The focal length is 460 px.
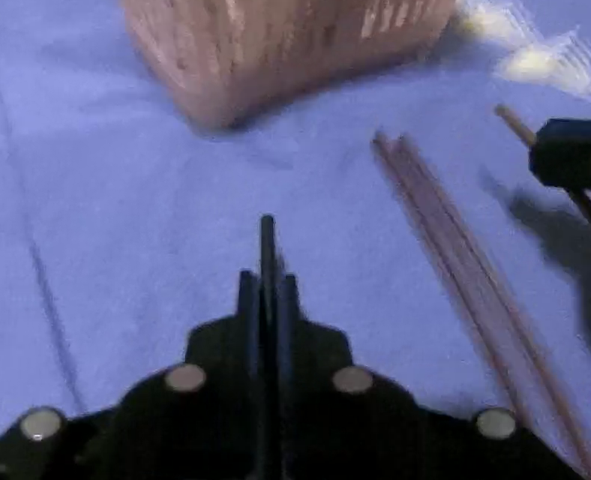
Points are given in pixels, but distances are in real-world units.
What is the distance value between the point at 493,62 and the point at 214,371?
0.233 metres

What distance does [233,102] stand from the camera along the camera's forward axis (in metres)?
0.175

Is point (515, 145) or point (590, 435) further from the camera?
point (515, 145)

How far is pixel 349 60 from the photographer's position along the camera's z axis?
197mm

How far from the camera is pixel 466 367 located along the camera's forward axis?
0.149m

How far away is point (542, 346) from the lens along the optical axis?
0.155 m

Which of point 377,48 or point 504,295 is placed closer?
point 504,295

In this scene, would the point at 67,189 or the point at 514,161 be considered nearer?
the point at 67,189

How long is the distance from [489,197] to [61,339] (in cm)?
17.3

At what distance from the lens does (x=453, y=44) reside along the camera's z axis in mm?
239

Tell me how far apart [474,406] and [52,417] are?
129mm

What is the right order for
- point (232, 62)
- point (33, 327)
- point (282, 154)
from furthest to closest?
point (282, 154), point (232, 62), point (33, 327)

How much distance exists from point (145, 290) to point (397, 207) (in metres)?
0.098

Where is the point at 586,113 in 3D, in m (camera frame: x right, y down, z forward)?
(0.168, -0.066, 0.220)

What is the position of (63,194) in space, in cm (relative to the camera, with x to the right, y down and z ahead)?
(-8.9, -1.6, 16.1)

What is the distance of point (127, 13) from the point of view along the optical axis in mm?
179

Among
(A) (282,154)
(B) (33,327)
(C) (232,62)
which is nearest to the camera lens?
(B) (33,327)

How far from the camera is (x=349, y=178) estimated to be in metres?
0.180

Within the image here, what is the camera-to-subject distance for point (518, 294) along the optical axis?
165 mm

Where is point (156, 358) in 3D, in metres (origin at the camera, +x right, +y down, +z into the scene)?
(-0.043, 0.038, 0.138)

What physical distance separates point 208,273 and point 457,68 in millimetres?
170

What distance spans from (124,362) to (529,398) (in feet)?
0.455

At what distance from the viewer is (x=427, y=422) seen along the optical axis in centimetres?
7.1
